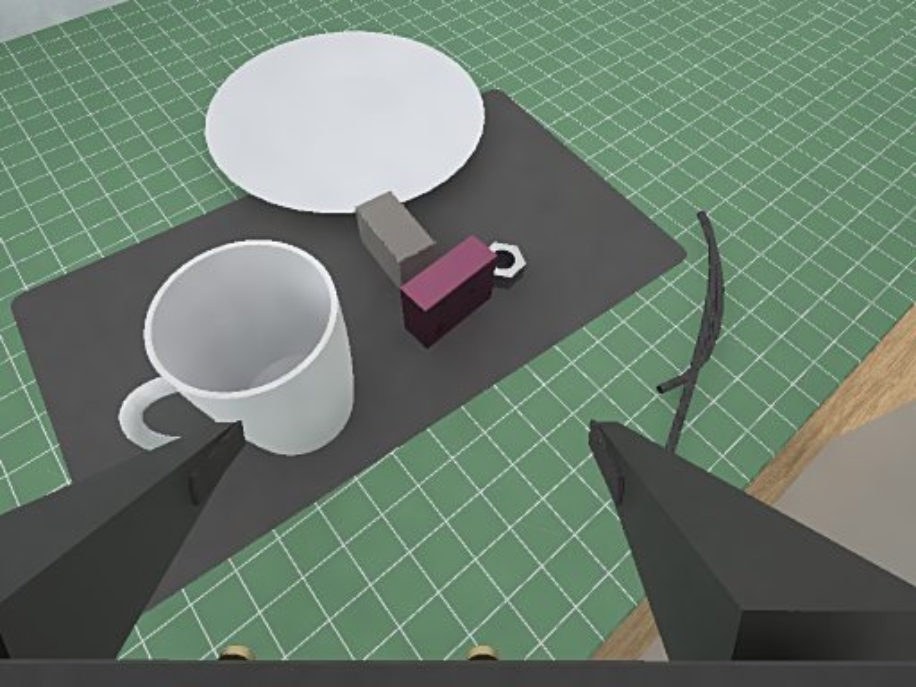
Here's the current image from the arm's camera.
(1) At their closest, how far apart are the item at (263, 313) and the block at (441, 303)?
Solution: 5.0 centimeters
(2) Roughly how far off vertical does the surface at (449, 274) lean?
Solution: 90 deg
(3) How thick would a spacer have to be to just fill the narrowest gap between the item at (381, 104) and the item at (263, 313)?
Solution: 12.0 centimeters
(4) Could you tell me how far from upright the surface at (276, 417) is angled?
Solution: 2 deg
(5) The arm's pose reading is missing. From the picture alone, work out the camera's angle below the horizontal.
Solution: 61 deg
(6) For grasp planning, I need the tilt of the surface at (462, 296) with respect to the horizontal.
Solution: 89 deg
